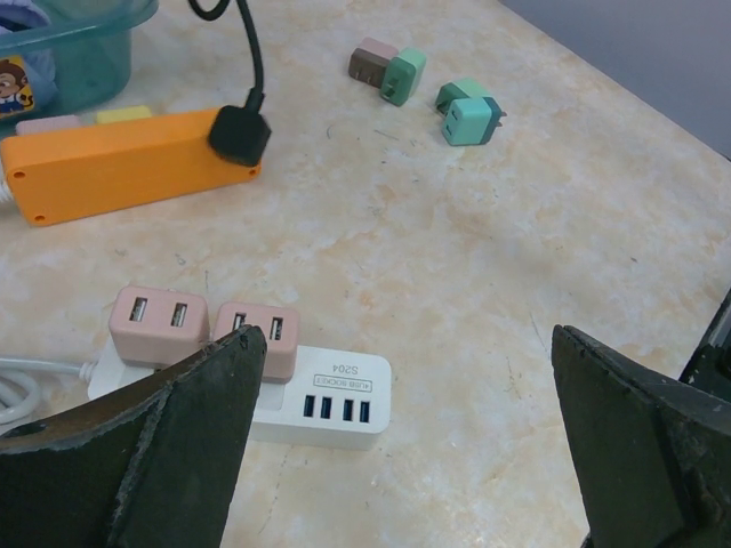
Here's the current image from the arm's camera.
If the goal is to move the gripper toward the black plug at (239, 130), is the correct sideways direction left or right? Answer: left
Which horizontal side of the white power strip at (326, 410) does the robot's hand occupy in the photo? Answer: right
